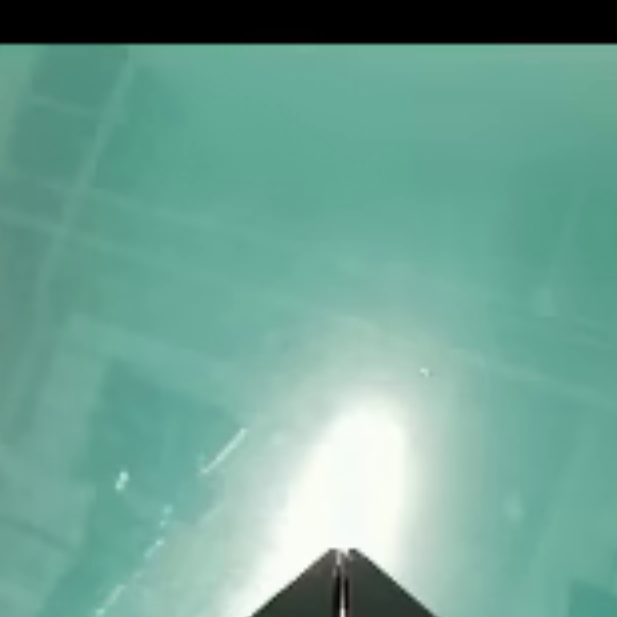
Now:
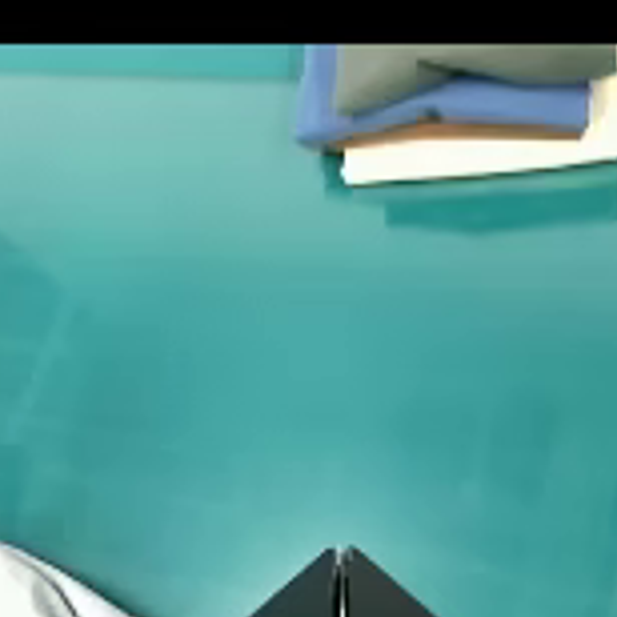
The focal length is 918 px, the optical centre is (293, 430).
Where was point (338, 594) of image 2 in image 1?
on the gripper
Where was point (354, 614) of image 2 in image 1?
on the gripper
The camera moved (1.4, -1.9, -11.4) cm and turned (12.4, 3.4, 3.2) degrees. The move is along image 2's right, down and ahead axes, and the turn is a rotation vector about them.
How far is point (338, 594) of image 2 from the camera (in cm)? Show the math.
In image 1: it moves with the camera, so can't triangulate
Depth by eye ≈ 14.5 cm
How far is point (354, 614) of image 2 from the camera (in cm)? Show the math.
In image 1: it moves with the camera, so can't triangulate
Depth by eye ≈ 13.9 cm
